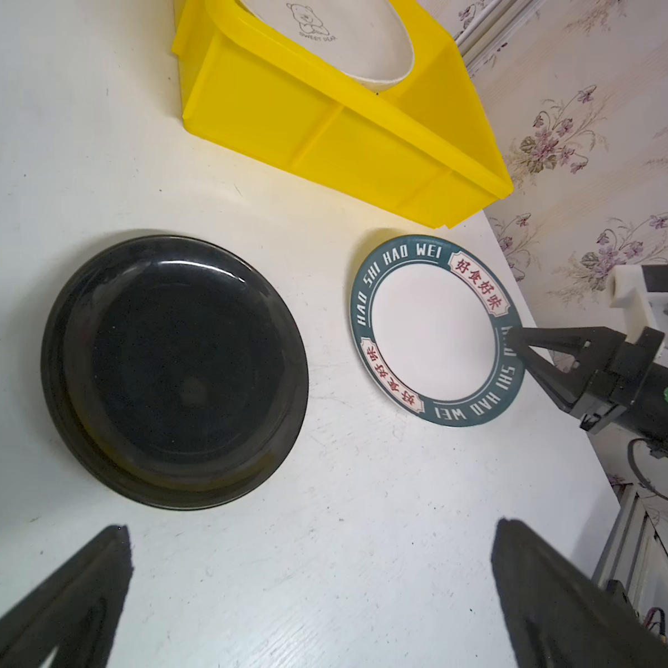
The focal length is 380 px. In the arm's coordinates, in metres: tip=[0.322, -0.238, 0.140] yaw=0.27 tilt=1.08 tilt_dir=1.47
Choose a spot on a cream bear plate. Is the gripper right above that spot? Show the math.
Cream bear plate: at (309, 35)
Spot straight below the gripper: (163, 550)
Gap right in the image ≈ 0.039 m
Gap up in the image ≈ 0.377 m
Image right, in the arm's axes = (cos(yaw), sin(yaw)) = (cos(0.27), sin(0.27)) = (0.964, 0.267)
Image up, in the arm's axes = (-sin(yaw), cos(yaw)) = (-0.267, 0.964)
Move = gap right × image right + gap up × image up = 0.039 × (0.964, 0.267) + 0.377 × (-0.267, 0.964) = (-0.063, 0.374) m
Goal = tip + move = (0.322, -0.238) + (-0.063, 0.374) = (0.259, 0.136) m
Distance to move = √((-0.063)² + 0.374²) = 0.379 m
Lined up (within 0.02 m)? 0.379 ≥ 0.02, so no
